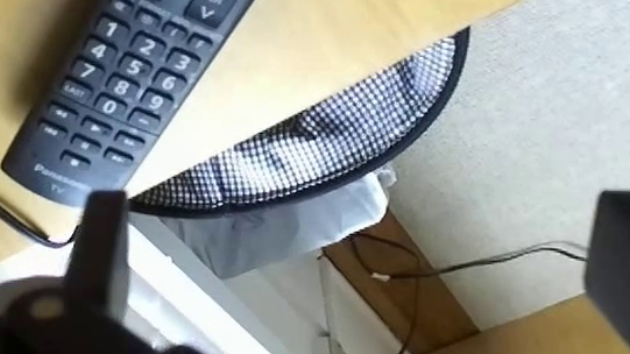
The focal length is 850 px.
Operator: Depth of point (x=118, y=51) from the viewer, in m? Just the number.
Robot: 0.300
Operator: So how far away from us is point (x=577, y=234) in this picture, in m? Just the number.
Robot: 1.561
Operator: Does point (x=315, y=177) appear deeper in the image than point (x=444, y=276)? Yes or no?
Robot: No.
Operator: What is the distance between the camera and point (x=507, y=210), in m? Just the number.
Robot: 1.508
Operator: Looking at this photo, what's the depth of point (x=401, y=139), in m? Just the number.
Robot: 0.842
